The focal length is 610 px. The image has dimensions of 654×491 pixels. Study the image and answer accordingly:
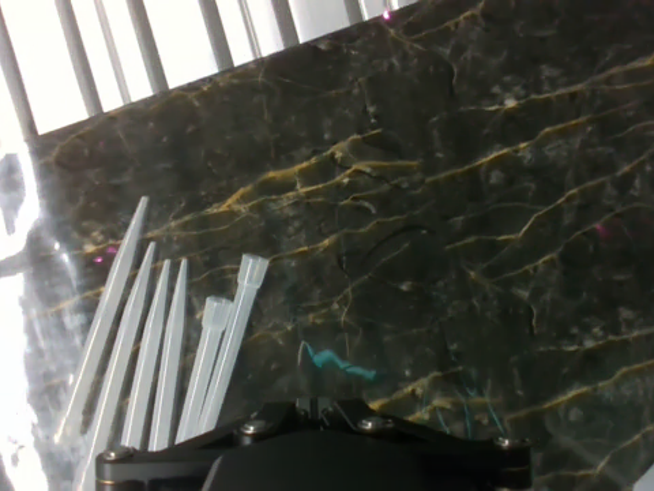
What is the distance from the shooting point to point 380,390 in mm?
364

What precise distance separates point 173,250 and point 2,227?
0.327ft

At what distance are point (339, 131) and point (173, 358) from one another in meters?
0.163

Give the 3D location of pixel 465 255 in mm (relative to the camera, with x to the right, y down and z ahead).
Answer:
(81, 6, 359)

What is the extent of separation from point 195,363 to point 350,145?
155mm

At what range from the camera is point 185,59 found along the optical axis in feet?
1.159

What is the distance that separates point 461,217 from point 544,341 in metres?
0.088

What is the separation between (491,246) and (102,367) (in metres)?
0.237

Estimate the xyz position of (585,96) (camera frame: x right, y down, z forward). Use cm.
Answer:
(14.8, -8.5, 35.3)

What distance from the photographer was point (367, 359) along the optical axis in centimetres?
36.3

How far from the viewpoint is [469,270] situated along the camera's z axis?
0.360 meters

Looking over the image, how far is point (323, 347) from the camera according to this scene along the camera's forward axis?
362 mm

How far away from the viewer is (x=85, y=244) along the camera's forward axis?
14.10 inches

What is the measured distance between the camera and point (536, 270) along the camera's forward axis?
1.180ft

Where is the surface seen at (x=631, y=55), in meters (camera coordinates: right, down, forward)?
(0.173, -0.108, 0.352)

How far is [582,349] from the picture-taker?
36.3 centimetres

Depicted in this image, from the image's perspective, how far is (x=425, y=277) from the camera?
0.360 m

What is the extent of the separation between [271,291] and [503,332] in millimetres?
138
